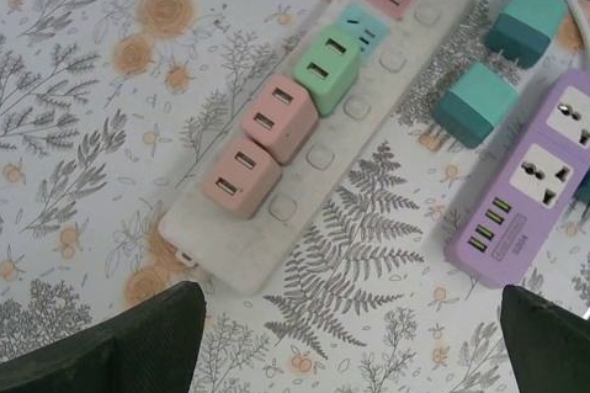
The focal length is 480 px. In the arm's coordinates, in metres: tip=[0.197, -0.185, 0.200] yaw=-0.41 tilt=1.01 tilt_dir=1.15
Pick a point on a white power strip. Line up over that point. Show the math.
White power strip: pixel (303, 182)
Going straight down, the gripper lands at: (347, 296)
Offset right in the image ≈ -0.029 m
Offset up in the image ≈ 0.075 m
Image right, in the arm's axes = (cos(yaw), sin(yaw)) = (cos(-0.41), sin(-0.41)) = (0.917, -0.399)
Image up, in the arm's axes = (-sin(yaw), cos(yaw)) = (0.399, 0.917)
Move = offset right × image right + offset up × image up = -0.029 × (0.917, -0.399) + 0.075 × (0.399, 0.917) = (0.003, 0.080) m
Goal = tip + move = (0.197, -0.185) + (0.003, 0.080) = (0.200, -0.105) m
Length of the move = √(0.003² + 0.080²) = 0.080 m
Lined up already (within 0.02 m)? 0.080 ≥ 0.02, so no
